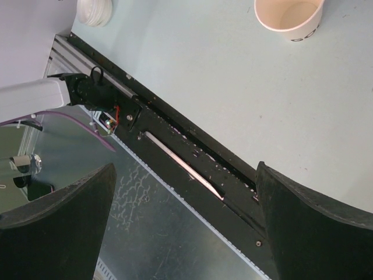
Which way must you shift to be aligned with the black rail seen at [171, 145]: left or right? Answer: left
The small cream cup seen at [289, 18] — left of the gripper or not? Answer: No.
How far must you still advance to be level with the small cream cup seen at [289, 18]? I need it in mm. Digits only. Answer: 337
